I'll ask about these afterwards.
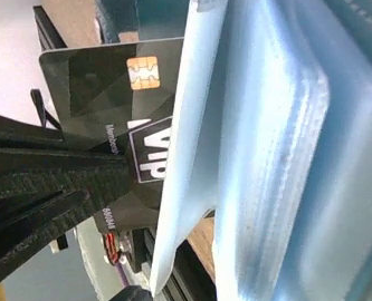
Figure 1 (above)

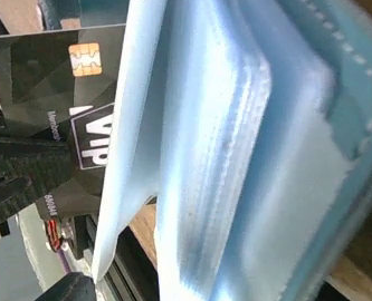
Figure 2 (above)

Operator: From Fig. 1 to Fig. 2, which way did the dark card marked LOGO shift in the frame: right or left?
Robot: left
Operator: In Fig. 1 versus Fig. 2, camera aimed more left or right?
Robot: left
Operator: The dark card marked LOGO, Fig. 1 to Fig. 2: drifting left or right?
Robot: left
